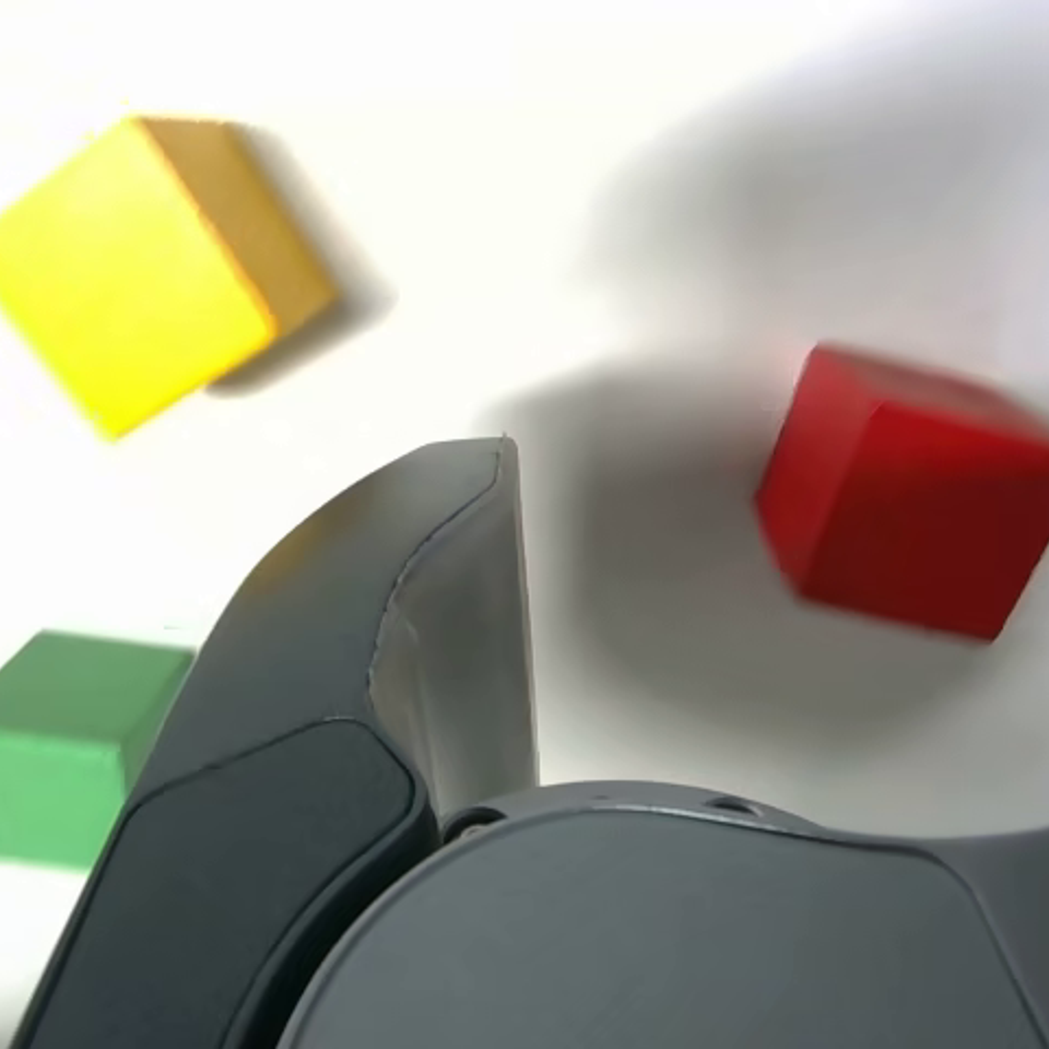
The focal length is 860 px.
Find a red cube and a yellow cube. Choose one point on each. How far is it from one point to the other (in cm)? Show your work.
Red cube: pixel (918, 492), depth ~ 14.6 cm
Yellow cube: pixel (149, 267), depth ~ 13.8 cm
Offset across the image ~ 13.4 cm
Depth offset = 14.6 - 13.8 = 0.8 cm
Straight-line distance = sqrt(offset across the image**2 + depth offset**2) = sqrt(13.4**2 + 0.8**2) = 13.4 cm
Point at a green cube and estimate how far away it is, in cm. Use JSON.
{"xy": [49, 741], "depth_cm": 18.4}
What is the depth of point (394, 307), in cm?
17.9
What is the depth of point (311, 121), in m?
0.164
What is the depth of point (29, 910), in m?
0.266
